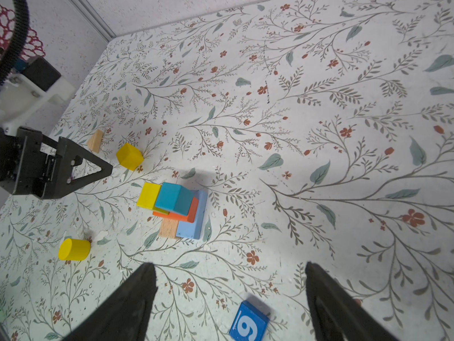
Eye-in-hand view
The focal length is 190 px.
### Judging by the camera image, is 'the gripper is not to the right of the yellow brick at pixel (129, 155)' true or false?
false

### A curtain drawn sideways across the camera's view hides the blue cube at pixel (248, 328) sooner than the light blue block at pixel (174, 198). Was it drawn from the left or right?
right

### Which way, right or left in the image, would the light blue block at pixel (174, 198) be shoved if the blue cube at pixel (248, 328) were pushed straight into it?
left

